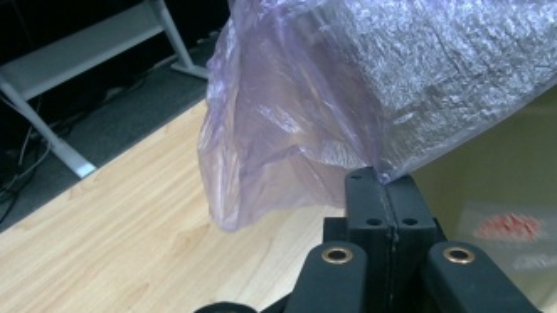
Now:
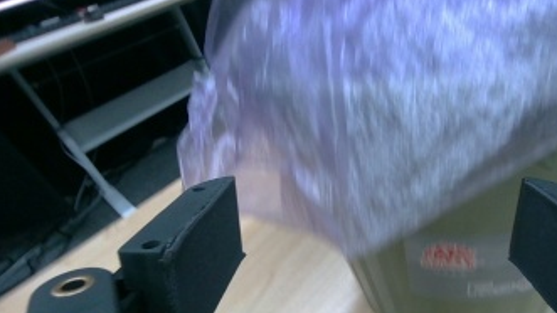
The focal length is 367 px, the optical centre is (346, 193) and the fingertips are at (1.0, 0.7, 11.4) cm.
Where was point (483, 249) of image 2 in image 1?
[550, 221]
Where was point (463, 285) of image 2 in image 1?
[513, 256]
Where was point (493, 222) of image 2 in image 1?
out of view
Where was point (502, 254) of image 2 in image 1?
out of view
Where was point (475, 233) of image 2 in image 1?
[540, 205]
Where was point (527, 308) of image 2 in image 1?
out of view
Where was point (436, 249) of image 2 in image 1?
[498, 220]
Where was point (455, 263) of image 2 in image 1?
[515, 234]
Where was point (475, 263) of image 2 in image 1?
[538, 234]
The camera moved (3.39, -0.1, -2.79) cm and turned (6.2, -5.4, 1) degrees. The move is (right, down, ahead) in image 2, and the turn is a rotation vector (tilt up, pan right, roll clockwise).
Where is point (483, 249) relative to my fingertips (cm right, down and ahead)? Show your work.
Same point in image 1: (550, 221)
Lens distortion: small
Corrected for the turn = (550, 221) rotated by (-6.2, 5.4, -1) degrees = (602, 260)
Disparity in x = 602 − 483 = 119 px
Pixels from centre = 602 − 346 = 256 px
Depth = (focal length × move right − pixels from centre × move ahead) / disparity = (367 × 3.39 − 256 × (-2.79)) / 119 = (1244.13 − (-714.24)) / 119 = 1958.37 / 119 = 16.5 cm
Right of the camera = (x − centre x) × depth / focal length = (483 − 346) × 16.5 / 367 = 6.2 cm
Down from the camera = (y − centre y) × depth / focal length = (249 − 193) × 16.5 / 367 = 2.5 cm
From the fingertips = (right, down, depth) − fingertips = (6.2, 2.5, 16.5) − (1.0, 0.7, 11.4) = (5.2, 1.8, 5.1) cm
Would the fingertips close on that exact spot? no
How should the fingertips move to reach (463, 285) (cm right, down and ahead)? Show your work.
Same point in image 1: (513, 256)
Lens distortion: small
Corrected for the turn = (513, 256) rotated by (-6.2, 5.4, -1) degrees = (563, 299)
Disparity in x = 563 − 463 = 100 px
Pixels from centre = 563 − 346 = 217 px
Depth = (focal length × move right − pixels from centre × move ahead) / disparity = (367 × 3.39 − 217 × (-2.79)) / 100 = (1244.13 − (-605.43)) / 100 = 1849.56 / 100 = 18.5 cm
Right of the camera = (x − centre x) × depth / focal length = (463 − 346) × 18.5 / 367 = 5.9 cm
Down from the camera = (y − centre y) × depth / focal length = (285 − 193) × 18.5 / 367 = 4.6 cm
From the fingertips = (right, down, depth) − fingertips = (5.9, 4.6, 18.5) − (1.0, 0.7, 11.4) = (4.9, 3.9, 7.1) cm
Would the fingertips close on that exact spot? no
